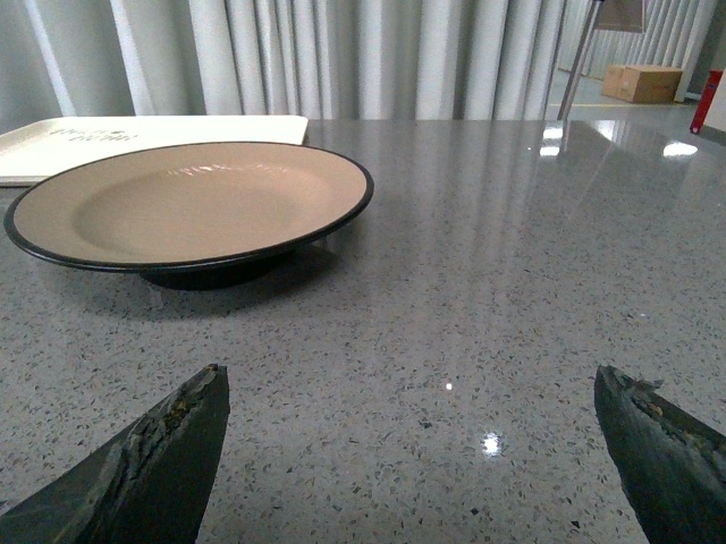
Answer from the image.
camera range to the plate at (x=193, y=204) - 35 cm
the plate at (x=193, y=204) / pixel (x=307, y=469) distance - 25 cm
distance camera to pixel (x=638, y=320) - 25 cm
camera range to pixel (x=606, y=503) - 16 cm
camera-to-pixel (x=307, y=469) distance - 17 cm
